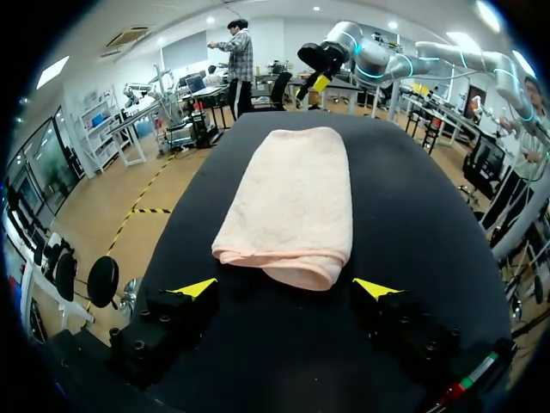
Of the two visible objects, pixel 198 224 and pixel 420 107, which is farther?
pixel 420 107

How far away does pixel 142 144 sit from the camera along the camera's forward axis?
2.48 meters

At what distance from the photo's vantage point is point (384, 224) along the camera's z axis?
0.26 metres

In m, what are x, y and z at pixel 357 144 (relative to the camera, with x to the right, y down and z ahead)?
(0.205, -0.190, 0.448)

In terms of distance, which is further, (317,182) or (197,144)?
(197,144)

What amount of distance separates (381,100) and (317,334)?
3822 mm

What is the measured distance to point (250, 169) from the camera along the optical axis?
12.68 inches

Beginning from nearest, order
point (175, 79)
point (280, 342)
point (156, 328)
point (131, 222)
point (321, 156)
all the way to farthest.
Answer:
point (156, 328), point (280, 342), point (321, 156), point (131, 222), point (175, 79)

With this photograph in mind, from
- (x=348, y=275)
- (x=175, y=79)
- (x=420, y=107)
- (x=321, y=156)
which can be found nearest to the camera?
(x=348, y=275)

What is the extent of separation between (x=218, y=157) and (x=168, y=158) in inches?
82.69

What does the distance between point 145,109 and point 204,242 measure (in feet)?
9.58

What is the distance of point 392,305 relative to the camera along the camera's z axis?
0.203 feet

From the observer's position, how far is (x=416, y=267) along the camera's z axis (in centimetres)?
20.4

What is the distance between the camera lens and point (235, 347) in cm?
15.3

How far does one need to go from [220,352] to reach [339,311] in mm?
143

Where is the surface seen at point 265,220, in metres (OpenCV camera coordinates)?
(-0.023, 0.010, 0.237)

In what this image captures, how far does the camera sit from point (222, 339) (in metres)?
0.16

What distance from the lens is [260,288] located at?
202 millimetres

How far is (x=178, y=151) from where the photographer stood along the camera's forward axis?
2063mm

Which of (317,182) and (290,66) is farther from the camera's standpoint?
(290,66)

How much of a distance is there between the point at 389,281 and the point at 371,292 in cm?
16.2

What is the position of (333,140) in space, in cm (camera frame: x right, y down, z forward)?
(11.5, -16.2, 37.6)

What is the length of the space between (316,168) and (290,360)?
0.29m
